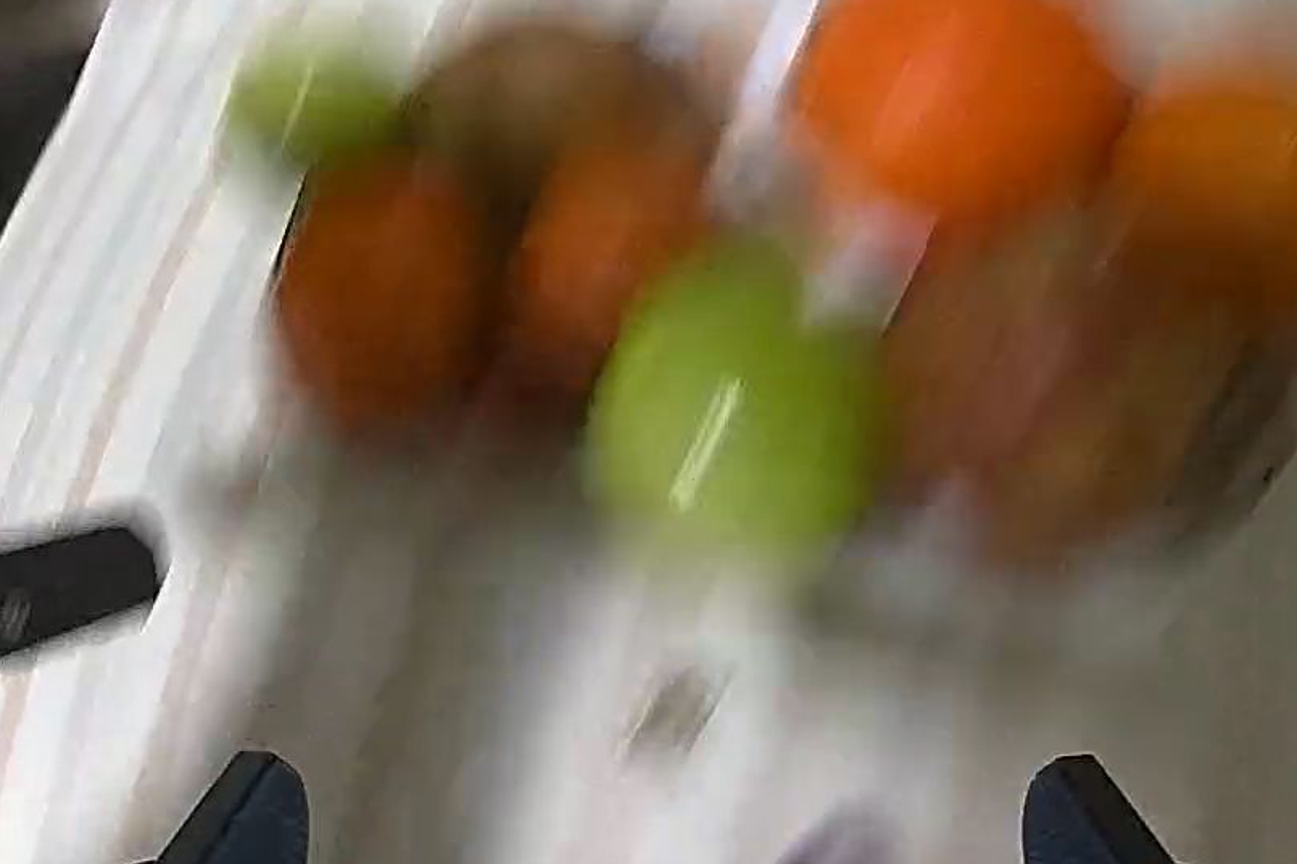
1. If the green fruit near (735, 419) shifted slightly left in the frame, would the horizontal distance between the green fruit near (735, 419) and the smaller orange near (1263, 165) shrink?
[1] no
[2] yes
[1]
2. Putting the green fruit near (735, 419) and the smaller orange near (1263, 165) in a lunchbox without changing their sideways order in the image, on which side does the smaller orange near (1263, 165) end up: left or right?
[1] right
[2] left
[1]
